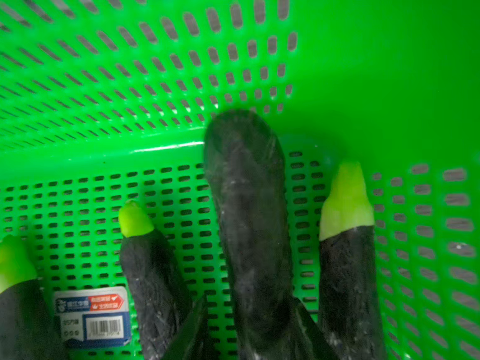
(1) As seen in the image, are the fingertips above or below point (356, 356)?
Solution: above
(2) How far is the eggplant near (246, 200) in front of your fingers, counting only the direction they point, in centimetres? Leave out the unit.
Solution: 0.9
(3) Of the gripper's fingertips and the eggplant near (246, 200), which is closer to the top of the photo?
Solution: the eggplant near (246, 200)
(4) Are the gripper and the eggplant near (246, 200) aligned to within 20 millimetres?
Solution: no
